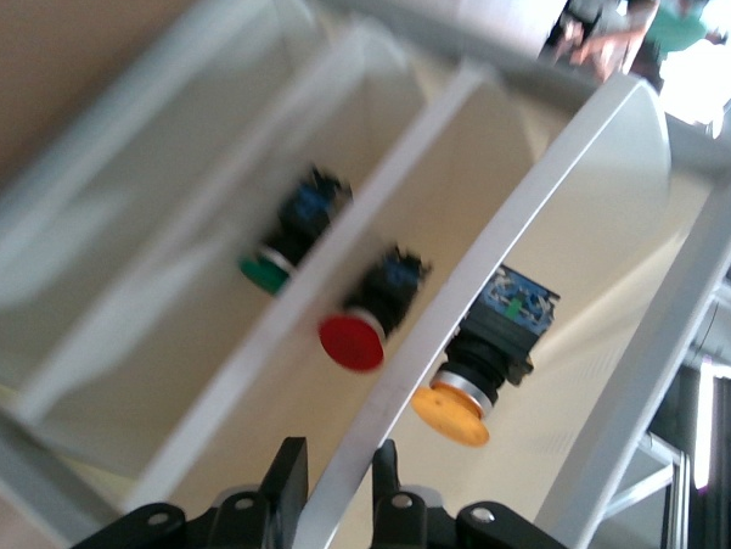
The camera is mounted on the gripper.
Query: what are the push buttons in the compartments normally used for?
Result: they're pressed to control a machine or an electrical circuit.
Query: If I'm looking through this camera, how far away is the green button located at (264, 273)?
Result: 28.1 centimeters
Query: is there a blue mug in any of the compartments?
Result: no, there isn't a mug in any of them.
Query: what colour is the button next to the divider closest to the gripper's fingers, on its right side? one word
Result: orange
Query: Give me the range from the camera to the red button located at (350, 342).
Result: 25.2 centimeters
Query: Distance of the point at (358, 542) from the lens?
Result: 22.7 centimeters
